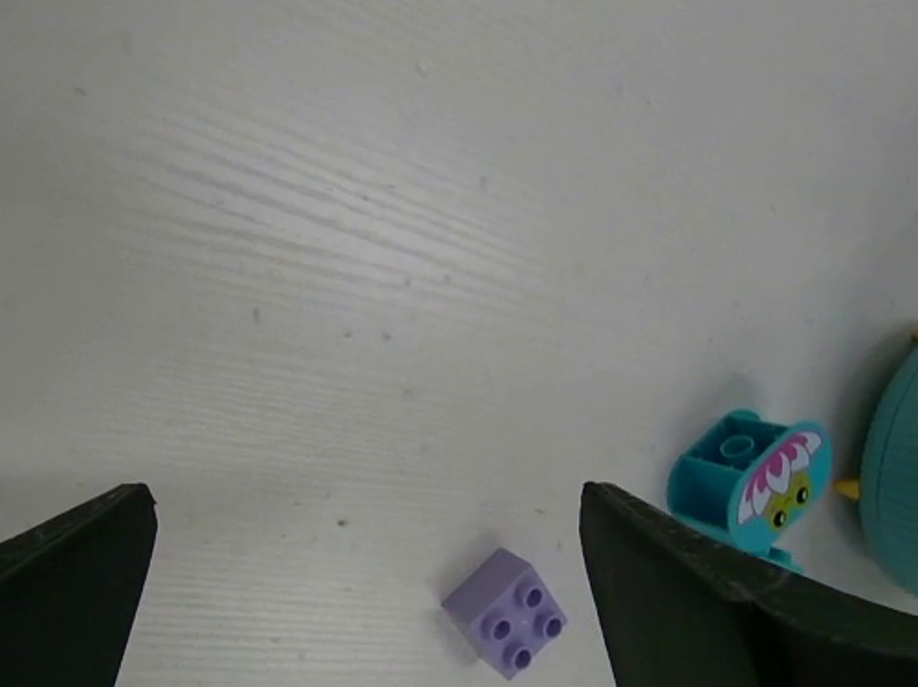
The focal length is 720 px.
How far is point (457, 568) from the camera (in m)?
0.260
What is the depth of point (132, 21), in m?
0.187
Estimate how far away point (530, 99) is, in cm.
24.1
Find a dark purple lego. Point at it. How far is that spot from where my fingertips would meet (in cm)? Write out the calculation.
Where the fingertips would meet: at (361, 499), depth ≈ 14.9 cm
Dark purple lego: at (504, 610), depth ≈ 24.8 cm
Ahead = object depth - fingertip depth = 24.8 - 14.9 = 9.9 cm
Right of the fingertips ≈ 4.6 cm
Down from the fingertips ≈ 5.0 cm
Total distance = √(ahead² + right² + down²) = √(9.9² + 4.6² + 5.0²) = 12.0 cm
